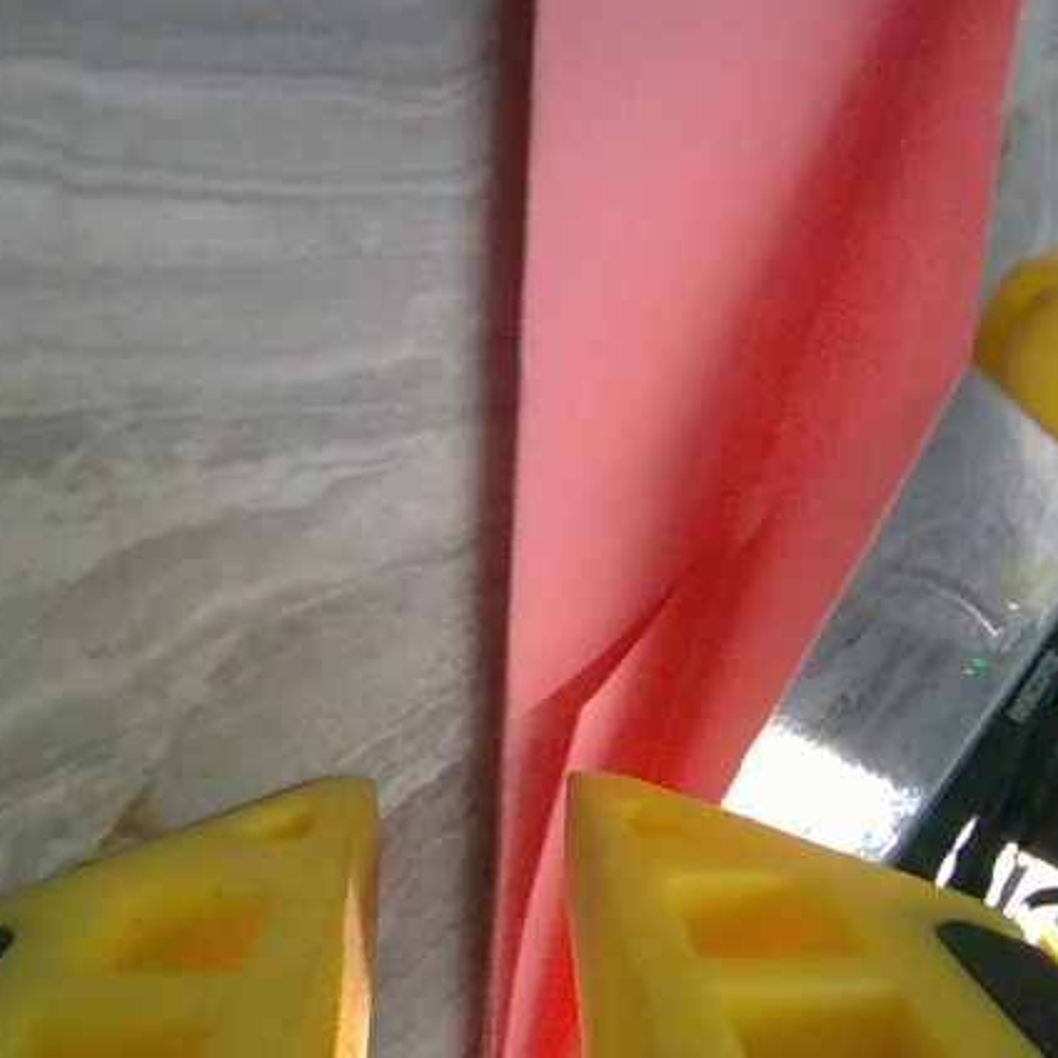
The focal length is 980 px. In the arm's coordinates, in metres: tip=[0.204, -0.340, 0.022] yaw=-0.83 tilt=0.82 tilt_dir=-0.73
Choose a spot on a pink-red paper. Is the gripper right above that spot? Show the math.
Pink-red paper: at (777, 36)
Spot straight below the gripper: (405, 787)
Offset right in the image ≈ 0.055 m
Offset up in the image ≈ 0.070 m
Image right, in the arm's axes = (cos(yaw), sin(yaw)) = (cos(-0.83), sin(-0.83)) = (0.675, -0.738)
Image up, in the arm's axes = (-sin(yaw), cos(yaw)) = (0.738, 0.675)
Move = offset right × image right + offset up × image up = 0.055 × (0.675, -0.738) + 0.070 × (0.738, 0.675) = (0.089, 0.007) m
Goal = tip + move = (0.204, -0.340) + (0.089, 0.007) = (0.293, -0.333) m
Distance to move = √(0.089² + 0.007²) = 0.089 m
Lined up (within 0.02 m)? 0.089 ≥ 0.02, so no
